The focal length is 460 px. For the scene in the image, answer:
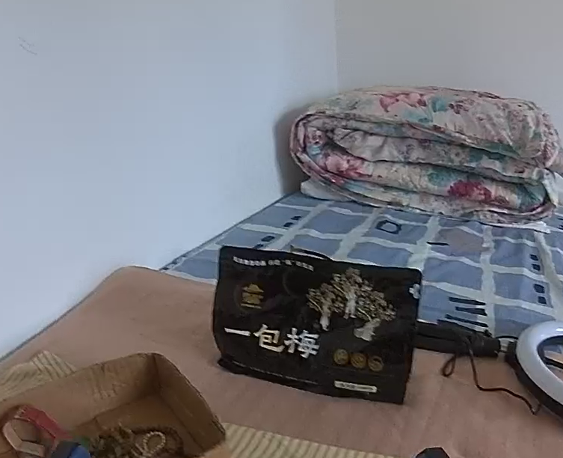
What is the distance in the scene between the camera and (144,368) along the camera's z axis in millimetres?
463

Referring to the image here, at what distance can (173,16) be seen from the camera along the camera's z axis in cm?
81.6

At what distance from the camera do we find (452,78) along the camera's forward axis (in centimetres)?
147.4

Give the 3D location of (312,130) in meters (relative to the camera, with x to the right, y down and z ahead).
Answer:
(0.085, -0.265, 1.217)

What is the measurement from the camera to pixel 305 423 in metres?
0.45

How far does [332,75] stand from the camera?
1605 millimetres

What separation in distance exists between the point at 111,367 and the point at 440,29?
1496 mm

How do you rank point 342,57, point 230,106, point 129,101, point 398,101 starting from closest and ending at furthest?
1. point 129,101
2. point 230,106
3. point 398,101
4. point 342,57

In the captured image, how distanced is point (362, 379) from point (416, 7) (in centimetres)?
141.0

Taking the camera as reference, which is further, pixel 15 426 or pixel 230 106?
pixel 230 106

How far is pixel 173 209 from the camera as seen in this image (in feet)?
2.97

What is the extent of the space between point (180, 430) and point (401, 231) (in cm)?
75.8

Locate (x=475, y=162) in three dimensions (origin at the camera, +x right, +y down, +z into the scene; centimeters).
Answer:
(48.6, -18.4, 108.4)

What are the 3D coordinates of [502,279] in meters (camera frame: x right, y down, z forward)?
(0.430, 0.081, 0.818)

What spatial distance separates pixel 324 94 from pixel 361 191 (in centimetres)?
49.8

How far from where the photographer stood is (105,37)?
0.68 meters

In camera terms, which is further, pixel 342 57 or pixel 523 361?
pixel 342 57

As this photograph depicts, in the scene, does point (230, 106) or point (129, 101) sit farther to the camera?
point (230, 106)

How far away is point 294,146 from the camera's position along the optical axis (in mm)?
1239

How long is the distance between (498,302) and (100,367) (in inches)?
24.86

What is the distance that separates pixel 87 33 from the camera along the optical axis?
64.2 centimetres

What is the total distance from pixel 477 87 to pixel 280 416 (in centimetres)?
138.7

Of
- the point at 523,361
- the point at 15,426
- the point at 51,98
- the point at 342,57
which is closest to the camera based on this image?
the point at 15,426
